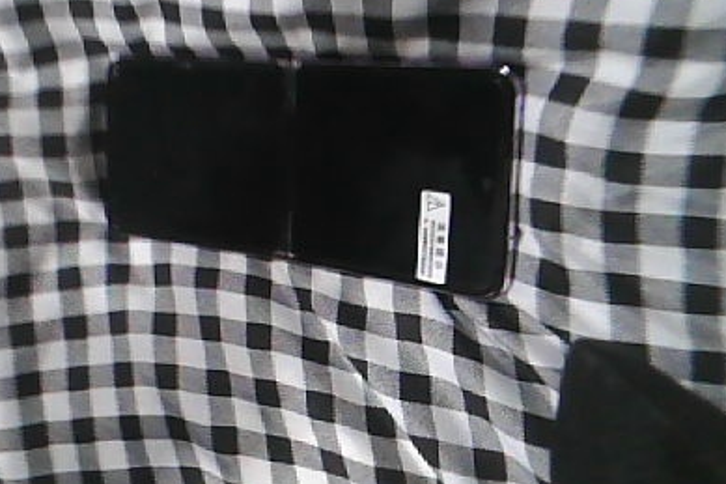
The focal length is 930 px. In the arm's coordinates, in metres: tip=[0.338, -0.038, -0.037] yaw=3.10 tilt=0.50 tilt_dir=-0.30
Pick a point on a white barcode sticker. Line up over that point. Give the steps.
White barcode sticker: pixel (432, 232)
Where the gripper would land: (520, 148)
Offset right in the picture ≈ -0.025 m
Offset up in the picture ≈ -0.031 m
Picture right, in the arm's axes = (cos(yaw), sin(yaw)) = (cos(3.10), sin(3.10)) = (-0.999, 0.042)
Picture up, in the arm's axes = (-sin(yaw), cos(yaw)) = (-0.042, -0.999)
Move = offset right × picture right + offset up × picture up = -0.025 × (-0.999, 0.042) + (-0.031) × (-0.042, -0.999) = (0.026, 0.030) m
New position = tip + move = (0.338, -0.038) + (0.026, 0.030) = (0.364, -0.008) m
Length of the move = √(0.026² + 0.030²) = 0.040 m
Lined up to begin with (within 0.02 m)? 0.040 ≥ 0.02, so no
